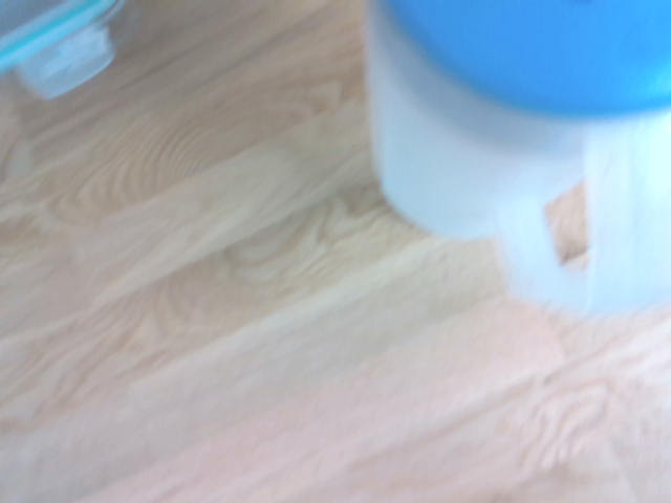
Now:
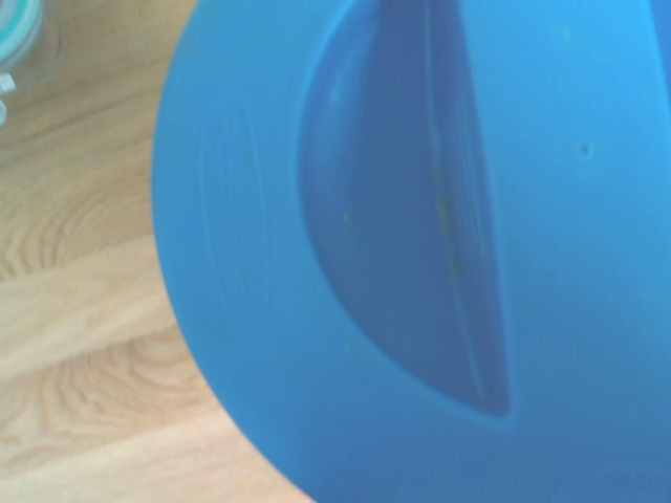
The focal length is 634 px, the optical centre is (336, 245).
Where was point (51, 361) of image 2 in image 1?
[162, 273]
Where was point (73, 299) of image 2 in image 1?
[175, 219]
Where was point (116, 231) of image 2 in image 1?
[204, 157]
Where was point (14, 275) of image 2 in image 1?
[122, 205]
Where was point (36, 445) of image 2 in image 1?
[157, 347]
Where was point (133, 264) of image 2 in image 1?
[222, 184]
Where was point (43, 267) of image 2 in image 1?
[146, 196]
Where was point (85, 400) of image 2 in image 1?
[195, 303]
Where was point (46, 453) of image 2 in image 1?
[167, 352]
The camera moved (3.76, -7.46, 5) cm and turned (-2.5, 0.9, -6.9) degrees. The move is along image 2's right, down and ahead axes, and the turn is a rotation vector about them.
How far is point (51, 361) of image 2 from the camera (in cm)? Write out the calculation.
In image 1: (162, 273)
Lens distortion: small
With the camera's turn undone = (162, 273) rotated by (2.5, -0.9, 6.9) degrees = (151, 224)
Disparity in y = 224 - 361 = -137 px
Pixels from centre = 224 - 245 = -21 px
Depth = (focal length * move down - pixels from centre * move ahead) / disparity = (634 * (-7.46) - (-21) * 5) / (-137) = (-4729.64 - (-105)) / (-137) = -4624.64 / (-137) = 33.8 cm
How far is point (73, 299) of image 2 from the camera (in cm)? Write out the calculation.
In image 1: (175, 219)
Lens distortion: small
With the camera's turn undone = (175, 219) rotated by (2.5, -0.9, 6.9) degrees = (170, 171)
Disparity in y = 171 - 299 = -128 px
Pixels from centre = 171 - 245 = -74 px
Depth = (focal length * move down - pixels from centre * move ahead) / disparity = (634 * (-7.46) - (-74) * 5) / (-128) = (-4729.64 - (-370)) / (-128) = -4359.64 / (-128) = 34.1 cm
